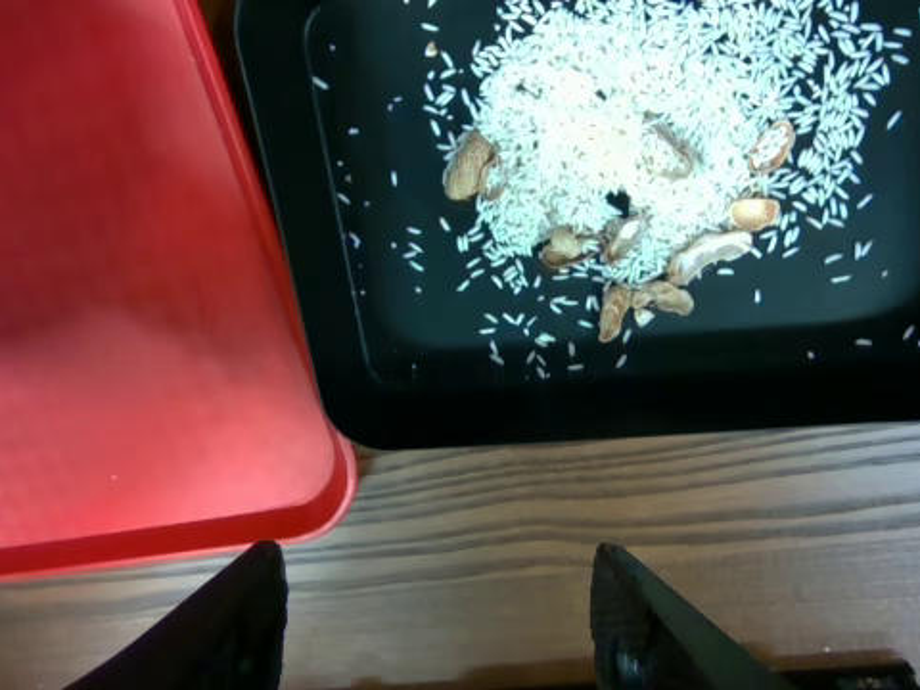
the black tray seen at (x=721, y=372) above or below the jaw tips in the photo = above
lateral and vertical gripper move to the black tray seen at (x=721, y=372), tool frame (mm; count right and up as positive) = [+120, -50]
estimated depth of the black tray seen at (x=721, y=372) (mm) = 264
